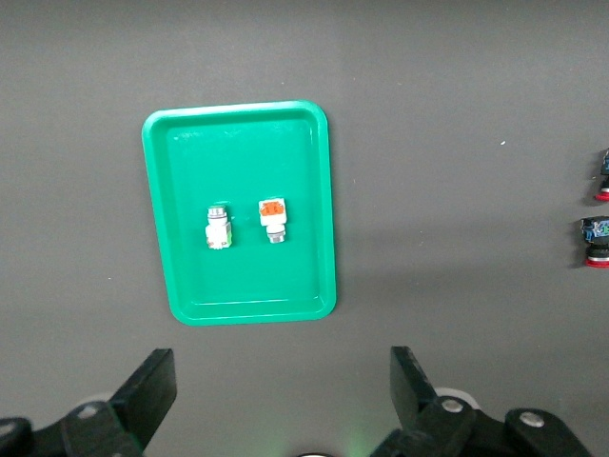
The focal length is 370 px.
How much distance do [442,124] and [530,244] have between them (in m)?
0.24

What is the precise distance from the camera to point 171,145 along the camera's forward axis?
551 millimetres

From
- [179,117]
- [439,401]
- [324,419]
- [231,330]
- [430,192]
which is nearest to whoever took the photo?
[439,401]

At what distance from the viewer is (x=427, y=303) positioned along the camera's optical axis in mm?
608

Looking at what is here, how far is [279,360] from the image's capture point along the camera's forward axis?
0.64 metres

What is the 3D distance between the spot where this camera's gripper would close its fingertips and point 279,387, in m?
0.53

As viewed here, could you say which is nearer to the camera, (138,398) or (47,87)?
(138,398)

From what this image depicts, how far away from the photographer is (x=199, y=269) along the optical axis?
0.60 meters

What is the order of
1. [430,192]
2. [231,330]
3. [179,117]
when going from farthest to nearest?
[231,330], [430,192], [179,117]

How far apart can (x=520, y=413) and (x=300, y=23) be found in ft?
1.76

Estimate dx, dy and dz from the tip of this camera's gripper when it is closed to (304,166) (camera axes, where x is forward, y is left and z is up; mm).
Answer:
(392, -7, 162)

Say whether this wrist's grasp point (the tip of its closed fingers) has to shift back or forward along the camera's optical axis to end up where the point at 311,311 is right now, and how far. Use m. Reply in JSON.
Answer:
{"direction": "forward", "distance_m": 0.421}

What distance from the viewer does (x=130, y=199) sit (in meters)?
0.57

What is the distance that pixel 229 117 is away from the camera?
0.53m

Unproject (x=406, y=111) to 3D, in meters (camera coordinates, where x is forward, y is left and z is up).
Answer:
(0.537, -0.145, 0.176)

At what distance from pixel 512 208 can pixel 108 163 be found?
626mm

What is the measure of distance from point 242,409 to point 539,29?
762mm

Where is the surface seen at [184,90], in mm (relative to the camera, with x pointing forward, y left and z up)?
(533, 179, 206)

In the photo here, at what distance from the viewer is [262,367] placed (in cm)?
64.0

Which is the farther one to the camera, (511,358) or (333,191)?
(511,358)

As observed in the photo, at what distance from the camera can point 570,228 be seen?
576 mm

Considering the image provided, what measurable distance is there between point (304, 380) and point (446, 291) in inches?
11.34

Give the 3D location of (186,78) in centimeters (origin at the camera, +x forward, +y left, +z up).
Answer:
(52.8, 17.4, 22.2)

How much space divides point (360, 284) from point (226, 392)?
1.014ft

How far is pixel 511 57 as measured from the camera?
51.8 centimetres

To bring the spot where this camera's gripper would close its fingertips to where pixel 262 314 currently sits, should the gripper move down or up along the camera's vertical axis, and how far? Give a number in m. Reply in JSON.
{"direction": "down", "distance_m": 0.068}

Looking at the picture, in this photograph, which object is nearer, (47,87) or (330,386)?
(47,87)
